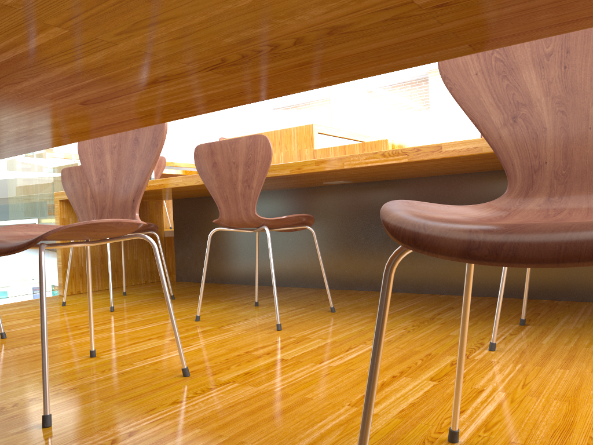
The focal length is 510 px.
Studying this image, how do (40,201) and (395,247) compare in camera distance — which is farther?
(40,201)

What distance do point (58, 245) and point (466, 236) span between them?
1.04 metres

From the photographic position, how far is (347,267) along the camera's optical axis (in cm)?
270

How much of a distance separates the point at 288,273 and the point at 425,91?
5.26 metres

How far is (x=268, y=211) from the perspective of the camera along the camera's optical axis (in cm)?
299

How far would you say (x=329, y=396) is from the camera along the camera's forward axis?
1105 millimetres

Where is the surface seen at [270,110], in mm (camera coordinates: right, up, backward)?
(-435, 1893, -8676)

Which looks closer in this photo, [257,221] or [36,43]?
[36,43]

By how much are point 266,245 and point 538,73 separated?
2344 mm

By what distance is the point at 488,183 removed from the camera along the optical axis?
7.42 ft

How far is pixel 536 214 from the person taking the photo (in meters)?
0.71

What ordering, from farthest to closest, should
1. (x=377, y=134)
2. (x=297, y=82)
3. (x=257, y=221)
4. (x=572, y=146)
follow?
(x=377, y=134) → (x=257, y=221) → (x=572, y=146) → (x=297, y=82)

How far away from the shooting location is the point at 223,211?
197 centimetres

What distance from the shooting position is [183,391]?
1184mm

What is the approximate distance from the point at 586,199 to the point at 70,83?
2.22 feet

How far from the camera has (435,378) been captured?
3.92 feet

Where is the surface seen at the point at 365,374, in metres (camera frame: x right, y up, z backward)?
(0.17, -0.37, -1.25)

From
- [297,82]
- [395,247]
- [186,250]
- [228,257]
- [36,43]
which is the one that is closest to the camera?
[36,43]

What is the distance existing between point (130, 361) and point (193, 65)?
113cm

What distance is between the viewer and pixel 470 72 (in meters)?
0.81

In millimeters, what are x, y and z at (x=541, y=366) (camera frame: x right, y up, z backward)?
(594, -349, -1247)

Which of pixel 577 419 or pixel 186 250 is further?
pixel 186 250

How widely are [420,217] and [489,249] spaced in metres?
0.13
